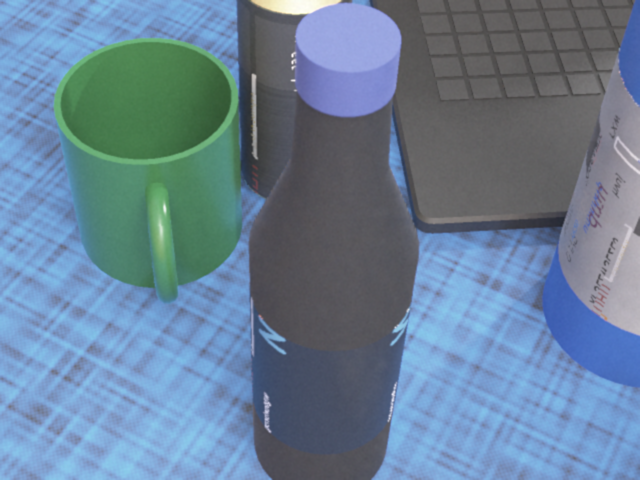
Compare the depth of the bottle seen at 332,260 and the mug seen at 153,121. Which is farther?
mug
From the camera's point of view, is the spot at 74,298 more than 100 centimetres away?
Nope
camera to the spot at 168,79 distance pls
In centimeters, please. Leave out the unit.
54.1
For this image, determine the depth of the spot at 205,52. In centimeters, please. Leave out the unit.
52.0
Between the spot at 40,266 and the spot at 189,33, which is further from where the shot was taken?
spot at 189,33
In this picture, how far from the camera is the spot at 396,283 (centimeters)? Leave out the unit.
37.0
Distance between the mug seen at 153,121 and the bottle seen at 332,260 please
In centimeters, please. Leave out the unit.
23.6
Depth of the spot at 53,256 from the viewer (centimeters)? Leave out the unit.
55.2
